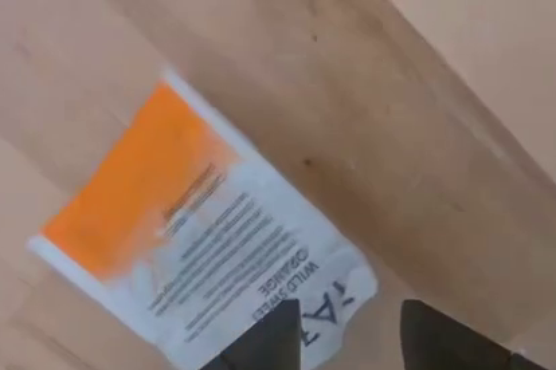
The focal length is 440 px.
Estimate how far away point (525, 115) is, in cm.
10.5
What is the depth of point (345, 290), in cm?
11.7
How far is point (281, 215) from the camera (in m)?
0.111
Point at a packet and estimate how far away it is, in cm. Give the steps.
Position in the image: (199, 227)
Edges: (102, 159), (337, 352)
Apparent size = sqrt((337 - 102)^2 + (352 - 159)^2) = 304 px
Real size: about 8.2 cm
Depth = focal length * real size / apparent size = 440 * 8.2 / 304 = 11.9 cm
